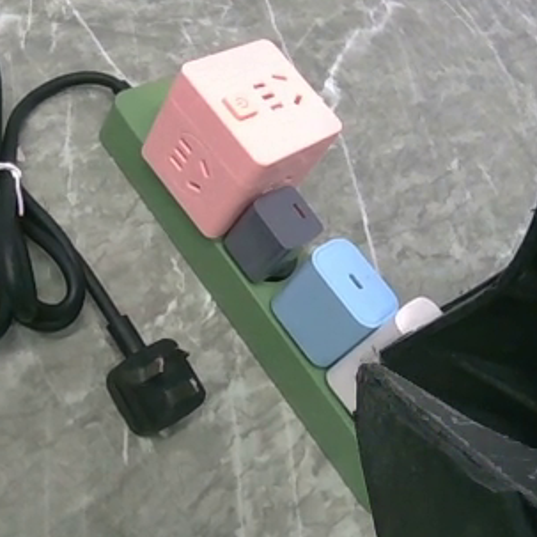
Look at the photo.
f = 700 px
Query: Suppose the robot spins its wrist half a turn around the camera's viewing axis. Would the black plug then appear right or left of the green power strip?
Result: Right.
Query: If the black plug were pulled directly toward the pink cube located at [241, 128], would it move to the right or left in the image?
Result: Right.
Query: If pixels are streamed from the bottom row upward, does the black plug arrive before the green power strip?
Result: Yes.
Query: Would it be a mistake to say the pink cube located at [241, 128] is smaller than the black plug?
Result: Yes.
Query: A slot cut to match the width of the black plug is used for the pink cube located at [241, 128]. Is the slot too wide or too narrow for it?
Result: Too narrow.
